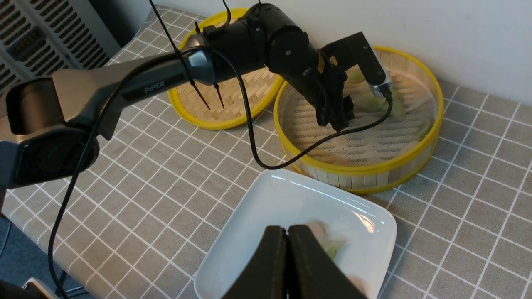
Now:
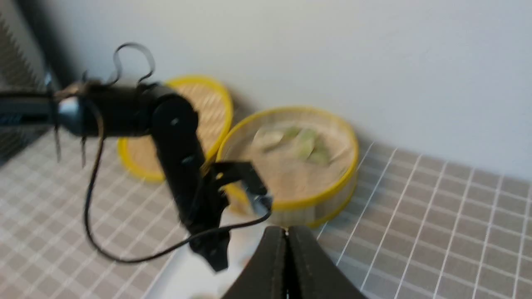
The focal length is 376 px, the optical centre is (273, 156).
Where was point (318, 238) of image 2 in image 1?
[389, 205]
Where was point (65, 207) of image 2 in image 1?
[122, 156]
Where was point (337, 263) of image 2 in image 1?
[412, 234]
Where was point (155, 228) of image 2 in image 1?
[213, 183]
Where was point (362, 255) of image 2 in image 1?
[443, 225]
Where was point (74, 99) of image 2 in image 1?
moved
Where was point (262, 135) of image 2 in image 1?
hidden
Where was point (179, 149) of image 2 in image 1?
moved
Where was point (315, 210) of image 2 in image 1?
[388, 175]
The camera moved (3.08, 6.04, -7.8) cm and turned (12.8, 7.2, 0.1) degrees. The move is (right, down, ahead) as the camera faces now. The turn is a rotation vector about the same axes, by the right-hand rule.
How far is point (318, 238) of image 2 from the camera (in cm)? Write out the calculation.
Same point in image 1: (389, 205)
Lens distortion: small
Without the rotation = (389, 205) rotated by (-12.8, -7.2, -0.1) degrees = (344, 291)
Disparity in y = 291 − 238 = 53 px
Pixels from centre = 291 − 156 = 135 px
Depth = (focal length × move down − pixels from centre × move ahead) ÷ disparity = (376 × 6.04 − 135 × (-7.8)) ÷ 53 = (2271.04 − (-1053)) ÷ 53 = 3324.04 ÷ 53 = 62.7 cm
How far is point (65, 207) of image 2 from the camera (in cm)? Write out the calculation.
Same point in image 1: (122, 156)
Lens distortion: small
Without the rotation = (122, 156) rotated by (-12.8, -7.2, -0.1) degrees = (59, 245)
Disparity in y = 245 − 207 = 38 px
Pixels from centre = 245 − 156 = 89 px
Depth = (focal length × move down − pixels from centre × move ahead) ÷ disparity = (376 × 6.04 − 89 × (-7.8)) ÷ 38 = (2271.04 − (-694.2)) ÷ 38 = 2965.24 ÷ 38 = 78.0 cm
